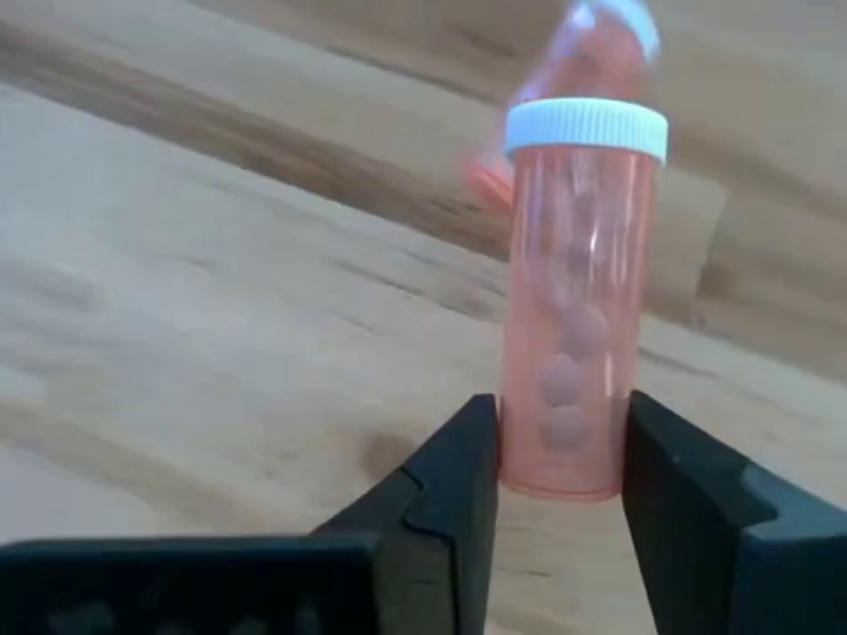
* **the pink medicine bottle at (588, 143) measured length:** 6.7 cm
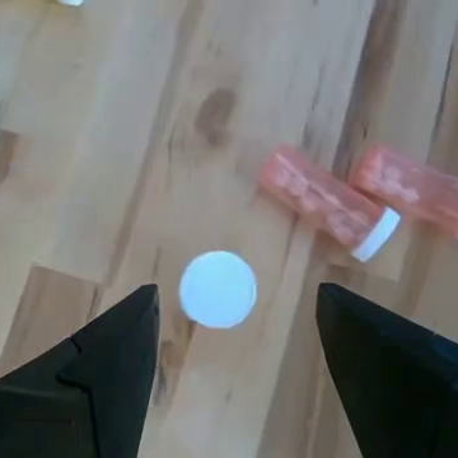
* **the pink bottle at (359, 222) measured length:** 6.7 cm
